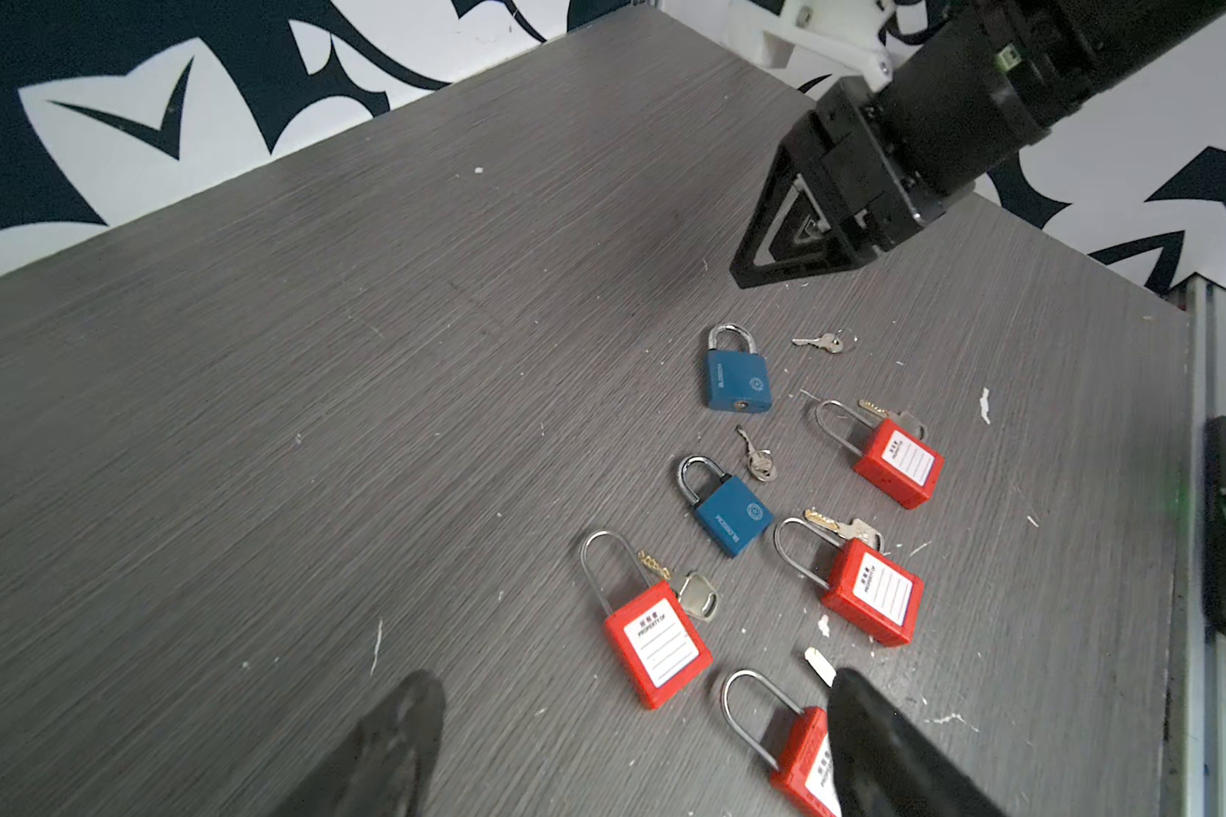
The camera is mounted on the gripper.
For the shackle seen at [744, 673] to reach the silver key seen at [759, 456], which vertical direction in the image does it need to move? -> up
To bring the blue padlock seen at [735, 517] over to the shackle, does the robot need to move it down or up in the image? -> down
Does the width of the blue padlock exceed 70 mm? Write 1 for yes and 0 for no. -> 0
